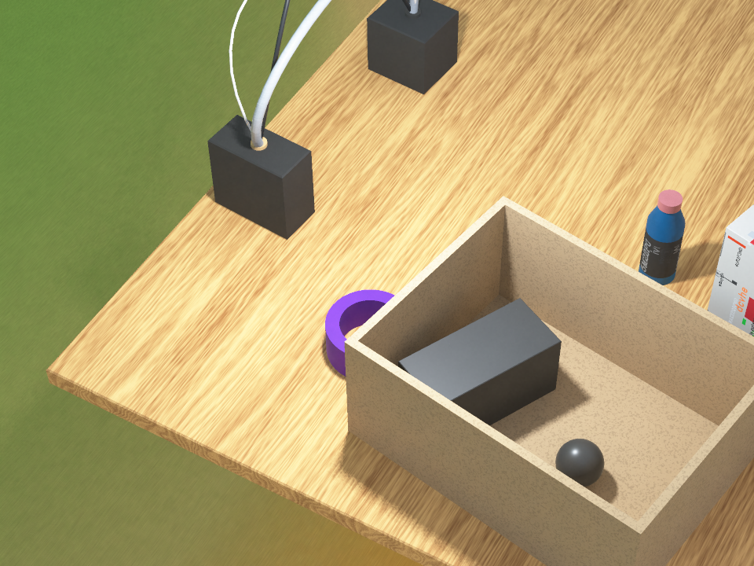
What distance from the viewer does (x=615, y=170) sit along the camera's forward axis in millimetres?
2185

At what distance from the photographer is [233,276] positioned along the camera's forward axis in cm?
206.0

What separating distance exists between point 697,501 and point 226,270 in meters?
0.701

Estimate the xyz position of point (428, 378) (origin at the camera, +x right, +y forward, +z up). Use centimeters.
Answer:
(6.0, 182.0, -11.2)

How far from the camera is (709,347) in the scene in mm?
1808

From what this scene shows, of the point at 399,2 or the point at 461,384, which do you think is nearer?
the point at 461,384

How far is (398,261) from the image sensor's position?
2075 mm

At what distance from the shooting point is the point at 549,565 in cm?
175.9

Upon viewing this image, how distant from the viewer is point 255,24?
11.134 ft

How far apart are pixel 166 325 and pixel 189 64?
4.615 feet

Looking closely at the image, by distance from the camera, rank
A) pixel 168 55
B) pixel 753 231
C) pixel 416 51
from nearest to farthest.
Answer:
pixel 753 231 < pixel 416 51 < pixel 168 55

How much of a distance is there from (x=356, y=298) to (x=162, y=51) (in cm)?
152.6

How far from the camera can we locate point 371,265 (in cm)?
207.1

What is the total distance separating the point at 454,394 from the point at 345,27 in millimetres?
1728

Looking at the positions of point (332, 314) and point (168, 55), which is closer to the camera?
point (332, 314)

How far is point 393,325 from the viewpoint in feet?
5.977

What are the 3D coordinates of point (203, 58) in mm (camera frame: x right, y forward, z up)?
(-371, 3321, 478)

